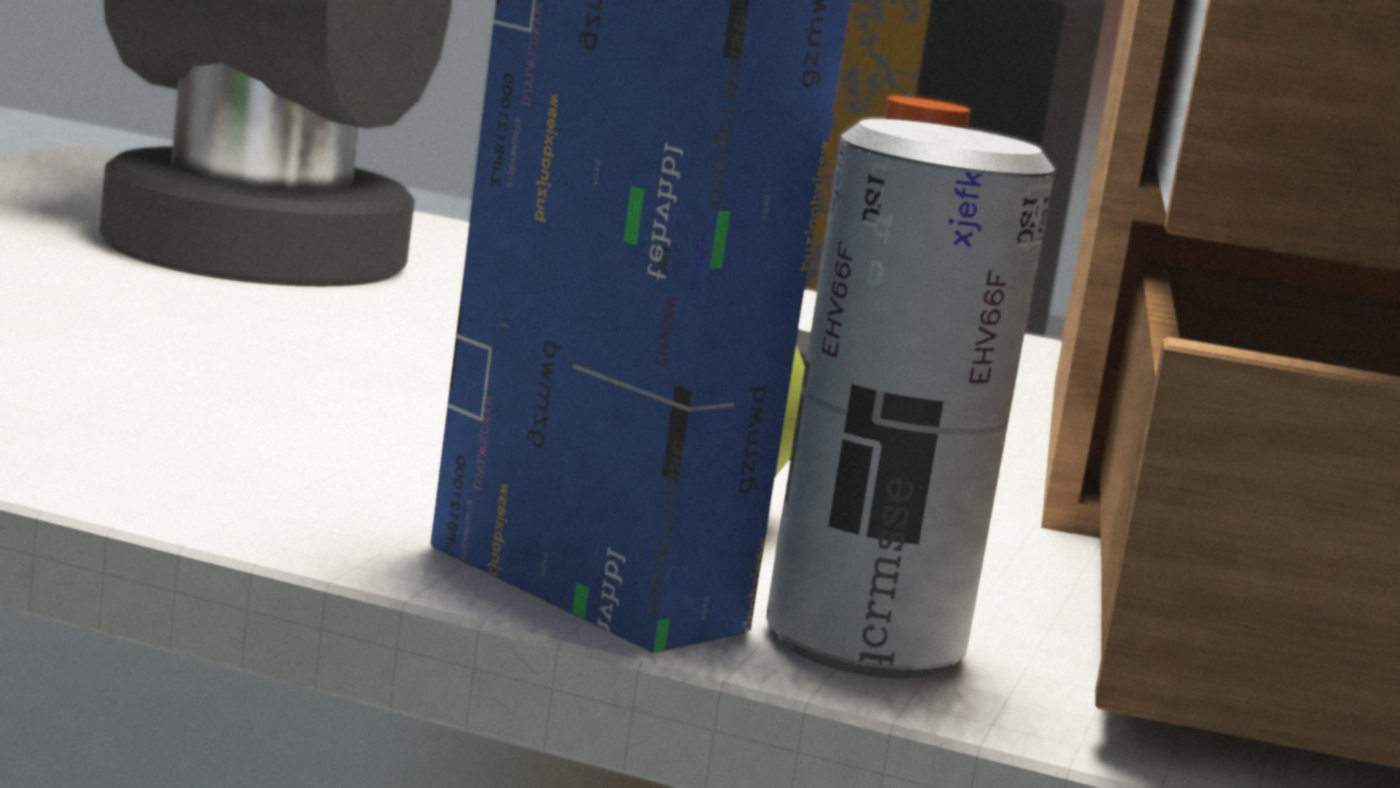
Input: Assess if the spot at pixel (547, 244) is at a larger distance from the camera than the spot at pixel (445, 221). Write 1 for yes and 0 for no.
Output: 0
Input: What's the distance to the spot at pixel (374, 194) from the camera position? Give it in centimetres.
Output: 95
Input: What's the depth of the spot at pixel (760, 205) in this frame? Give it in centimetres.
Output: 55
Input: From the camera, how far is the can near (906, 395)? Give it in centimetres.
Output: 55
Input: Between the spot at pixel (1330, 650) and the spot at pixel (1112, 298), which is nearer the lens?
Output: spot at pixel (1330, 650)
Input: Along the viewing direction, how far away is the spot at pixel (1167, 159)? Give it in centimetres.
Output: 70
